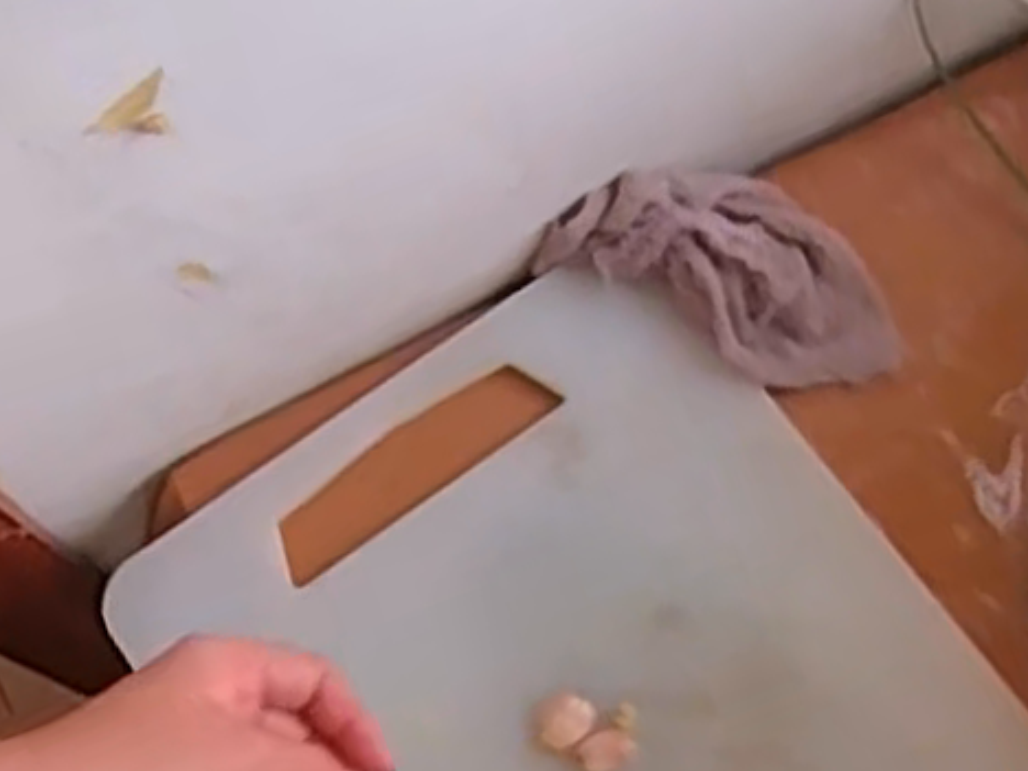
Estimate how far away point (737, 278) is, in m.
0.596
